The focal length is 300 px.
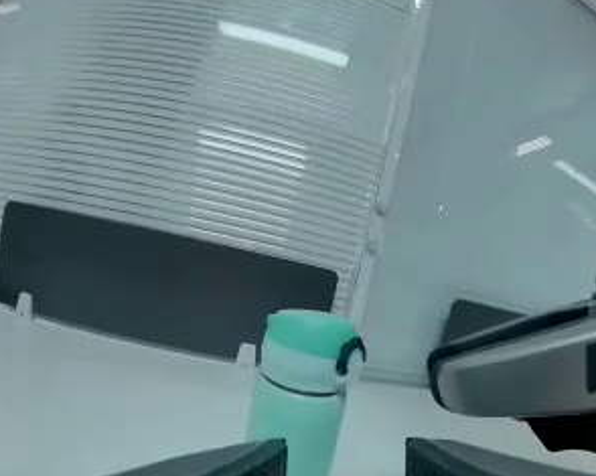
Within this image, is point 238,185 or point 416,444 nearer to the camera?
point 416,444

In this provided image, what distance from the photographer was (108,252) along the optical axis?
0.636 meters

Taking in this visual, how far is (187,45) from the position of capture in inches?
28.22

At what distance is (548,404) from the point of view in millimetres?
72

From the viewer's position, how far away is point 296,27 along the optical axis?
742 millimetres

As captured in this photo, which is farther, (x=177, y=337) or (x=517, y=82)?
(x=517, y=82)

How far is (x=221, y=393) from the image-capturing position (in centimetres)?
49.6

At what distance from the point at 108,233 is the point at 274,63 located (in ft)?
1.779

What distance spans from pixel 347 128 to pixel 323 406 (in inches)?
27.03

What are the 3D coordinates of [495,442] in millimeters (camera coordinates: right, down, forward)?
(366, 380, 416)

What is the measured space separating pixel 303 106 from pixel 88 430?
0.740m

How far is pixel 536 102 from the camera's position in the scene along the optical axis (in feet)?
2.589

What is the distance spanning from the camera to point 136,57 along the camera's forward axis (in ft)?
2.310

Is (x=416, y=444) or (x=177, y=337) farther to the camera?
(x=177, y=337)

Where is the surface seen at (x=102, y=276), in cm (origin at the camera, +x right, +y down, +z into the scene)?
(-43.1, 7.0, 63.2)

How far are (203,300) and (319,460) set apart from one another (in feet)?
1.751

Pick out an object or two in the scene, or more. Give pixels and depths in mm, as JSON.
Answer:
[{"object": "bottle", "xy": [303, 412], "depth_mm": 157}]

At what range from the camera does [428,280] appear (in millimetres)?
720
